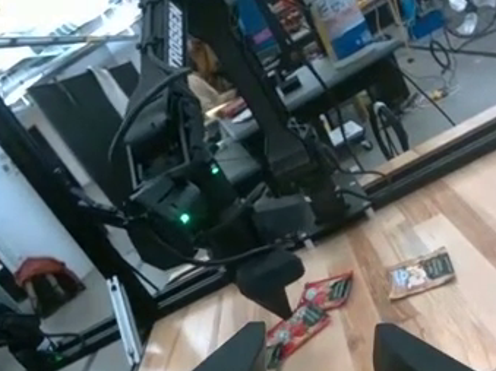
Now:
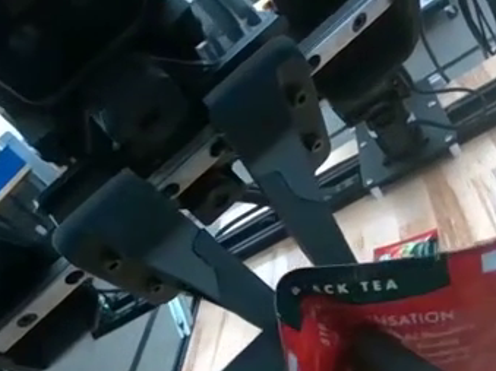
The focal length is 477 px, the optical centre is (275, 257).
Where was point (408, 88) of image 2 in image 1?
[334, 168]
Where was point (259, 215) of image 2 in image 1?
[207, 267]
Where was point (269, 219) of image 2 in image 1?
[217, 269]
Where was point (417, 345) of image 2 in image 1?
on the gripper
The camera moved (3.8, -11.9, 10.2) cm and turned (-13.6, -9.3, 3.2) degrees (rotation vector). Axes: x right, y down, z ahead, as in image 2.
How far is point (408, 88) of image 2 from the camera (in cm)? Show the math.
Match in image 1: (334, 168)
Lens distortion: small
With the camera's turn undone = (334, 168) rotated by (13.6, 9.3, -3.2) degrees = (414, 31)
Disparity in y = 31 − 88 = -57 px
Pixels from centre = 31 − 257 = -226 px
Depth = (focal length × move down − pixels from centre × move ahead) / disparity = (477 × (-11.9) − (-226) × 10.2) / (-57) = (-5676.3 − (-2305.2)) / (-57) = -3371.1 / (-57) = 59.1 cm
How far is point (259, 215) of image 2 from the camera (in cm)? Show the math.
Match in image 1: (207, 267)
Lens distortion: small
With the camera's turn undone = (207, 267) rotated by (13.6, 9.3, -3.2) degrees = (282, 154)
Disparity in y = 154 − 215 = -61 px
Pixels from centre = 154 − 257 = -103 px
Depth = (focal length × move down − pixels from centre × move ahead) / disparity = (477 × (-11.9) − (-103) × 10.2) / (-61) = (-5676.3 − (-1050.6)) / (-61) = -4625.7 / (-61) = 75.8 cm
